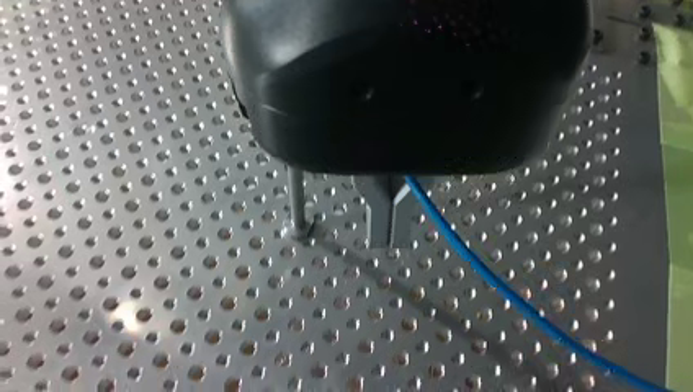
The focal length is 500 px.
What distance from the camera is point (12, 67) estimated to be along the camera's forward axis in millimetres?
352

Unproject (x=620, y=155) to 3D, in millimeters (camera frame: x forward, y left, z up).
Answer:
(351, -189, 39)

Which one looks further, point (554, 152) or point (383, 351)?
point (554, 152)

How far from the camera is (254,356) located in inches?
10.46

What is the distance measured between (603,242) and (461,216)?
0.298ft

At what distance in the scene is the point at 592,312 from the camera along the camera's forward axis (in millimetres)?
292

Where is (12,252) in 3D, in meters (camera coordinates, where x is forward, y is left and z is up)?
(0.288, 0.197, -0.024)

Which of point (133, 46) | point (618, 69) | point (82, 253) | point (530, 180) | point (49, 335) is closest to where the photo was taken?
point (49, 335)

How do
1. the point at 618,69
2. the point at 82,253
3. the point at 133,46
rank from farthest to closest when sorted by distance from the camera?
the point at 618,69
the point at 133,46
the point at 82,253

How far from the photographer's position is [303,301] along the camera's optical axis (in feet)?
0.93

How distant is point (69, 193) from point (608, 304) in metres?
0.33

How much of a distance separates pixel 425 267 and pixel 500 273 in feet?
0.15

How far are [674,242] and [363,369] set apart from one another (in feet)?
0.71

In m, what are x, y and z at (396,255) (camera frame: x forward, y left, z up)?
(0.301, -0.027, -0.027)

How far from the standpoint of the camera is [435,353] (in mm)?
273

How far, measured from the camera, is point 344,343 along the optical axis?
0.894ft

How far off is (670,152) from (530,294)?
164 mm

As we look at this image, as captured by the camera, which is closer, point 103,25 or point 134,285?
point 134,285

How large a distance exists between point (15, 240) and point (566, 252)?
329mm

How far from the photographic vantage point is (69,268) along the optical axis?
284 millimetres

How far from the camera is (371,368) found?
0.876 ft

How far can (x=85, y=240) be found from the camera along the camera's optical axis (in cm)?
29.2
